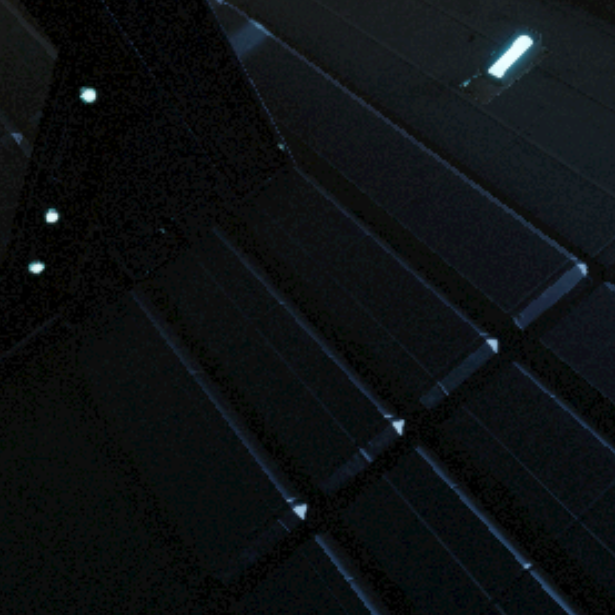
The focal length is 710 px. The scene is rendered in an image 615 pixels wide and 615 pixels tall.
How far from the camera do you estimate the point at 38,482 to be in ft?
20.7

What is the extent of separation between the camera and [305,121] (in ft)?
24.1

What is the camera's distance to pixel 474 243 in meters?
5.75

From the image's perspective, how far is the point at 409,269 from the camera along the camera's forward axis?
19.2 feet

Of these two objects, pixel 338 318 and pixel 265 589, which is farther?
pixel 338 318

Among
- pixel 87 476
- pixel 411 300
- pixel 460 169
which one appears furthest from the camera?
pixel 460 169

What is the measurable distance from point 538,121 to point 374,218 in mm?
1824

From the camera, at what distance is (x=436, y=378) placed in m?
5.18

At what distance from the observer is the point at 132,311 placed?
671 cm

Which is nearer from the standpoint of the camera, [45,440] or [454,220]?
[454,220]

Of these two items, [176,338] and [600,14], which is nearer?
[176,338]

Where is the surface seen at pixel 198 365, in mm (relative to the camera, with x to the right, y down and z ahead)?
(-845, 509, 6208)

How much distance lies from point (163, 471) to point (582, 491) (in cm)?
314

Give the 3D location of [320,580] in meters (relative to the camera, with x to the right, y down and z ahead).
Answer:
(0.11, 1.83, 4.68)

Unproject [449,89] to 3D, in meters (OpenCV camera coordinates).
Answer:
(1.47, -2.15, 7.17)

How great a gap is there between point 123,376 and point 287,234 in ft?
6.02

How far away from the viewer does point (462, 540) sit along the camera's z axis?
444 cm

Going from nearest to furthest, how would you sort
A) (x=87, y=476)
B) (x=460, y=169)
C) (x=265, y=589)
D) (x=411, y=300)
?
(x=265, y=589) → (x=411, y=300) → (x=87, y=476) → (x=460, y=169)

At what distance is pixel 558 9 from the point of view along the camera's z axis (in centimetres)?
726

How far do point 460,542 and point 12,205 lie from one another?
5.98m

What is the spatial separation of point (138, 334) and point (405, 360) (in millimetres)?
2444

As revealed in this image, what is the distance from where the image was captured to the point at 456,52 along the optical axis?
745 centimetres

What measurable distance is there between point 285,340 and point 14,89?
5468 millimetres
